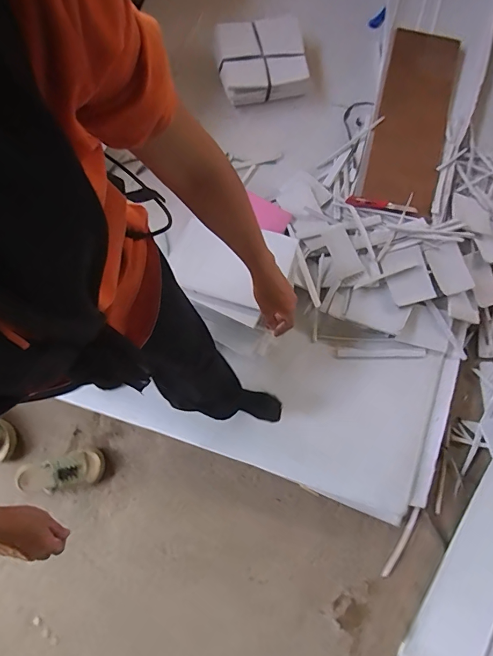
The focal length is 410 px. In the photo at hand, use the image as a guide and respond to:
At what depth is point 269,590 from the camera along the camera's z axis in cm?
116.7

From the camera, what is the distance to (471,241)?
1.241m

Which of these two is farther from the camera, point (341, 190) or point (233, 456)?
point (341, 190)

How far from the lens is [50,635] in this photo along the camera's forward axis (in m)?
1.133

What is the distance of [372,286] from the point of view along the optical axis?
1.211 m

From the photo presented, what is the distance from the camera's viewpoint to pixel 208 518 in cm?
121.0

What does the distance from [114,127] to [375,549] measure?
1.300m

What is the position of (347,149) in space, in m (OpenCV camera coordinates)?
(0.335, -0.589, 1.332)

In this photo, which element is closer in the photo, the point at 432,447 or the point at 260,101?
the point at 432,447

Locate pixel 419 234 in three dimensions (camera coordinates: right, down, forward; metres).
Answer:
(0.527, -0.285, 1.224)

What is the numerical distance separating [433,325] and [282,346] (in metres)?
0.459

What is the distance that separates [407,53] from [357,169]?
49.5 cm

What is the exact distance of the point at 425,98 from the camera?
1.376 m

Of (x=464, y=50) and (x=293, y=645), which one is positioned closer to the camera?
(x=293, y=645)

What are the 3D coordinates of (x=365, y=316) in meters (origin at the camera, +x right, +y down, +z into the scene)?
(0.355, -0.033, 1.204)

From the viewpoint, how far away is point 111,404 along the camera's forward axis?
3.905 ft

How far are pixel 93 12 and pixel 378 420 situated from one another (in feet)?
3.862

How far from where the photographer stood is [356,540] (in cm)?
120.0

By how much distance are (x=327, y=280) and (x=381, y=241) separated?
205 mm

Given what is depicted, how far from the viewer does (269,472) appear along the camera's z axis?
1.198 metres

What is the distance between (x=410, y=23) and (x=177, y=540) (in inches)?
72.48
